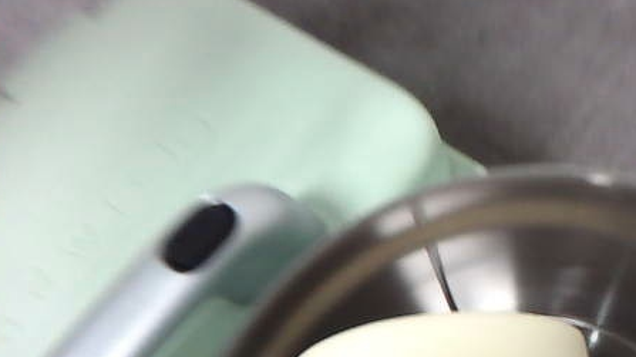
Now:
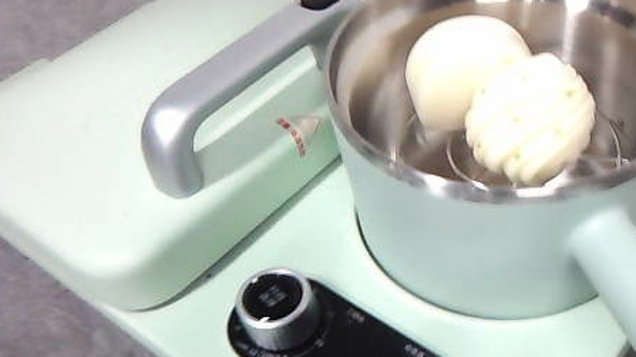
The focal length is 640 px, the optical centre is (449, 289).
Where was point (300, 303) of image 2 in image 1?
out of view
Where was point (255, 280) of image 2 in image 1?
out of view
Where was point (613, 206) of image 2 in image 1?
out of view
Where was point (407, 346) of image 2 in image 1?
out of view
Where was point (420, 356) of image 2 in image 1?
out of view
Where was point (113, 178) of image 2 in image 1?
out of view
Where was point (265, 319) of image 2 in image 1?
out of view
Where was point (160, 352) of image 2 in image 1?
out of view
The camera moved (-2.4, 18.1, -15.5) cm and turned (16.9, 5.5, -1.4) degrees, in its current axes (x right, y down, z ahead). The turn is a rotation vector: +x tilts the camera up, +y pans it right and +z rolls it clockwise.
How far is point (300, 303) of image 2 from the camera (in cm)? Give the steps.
In image 1: out of view, so can't triangulate
Depth by eye ≈ 27.8 cm
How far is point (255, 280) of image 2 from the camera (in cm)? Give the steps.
In image 1: out of view, so can't triangulate
Depth by eye ≈ 28.7 cm
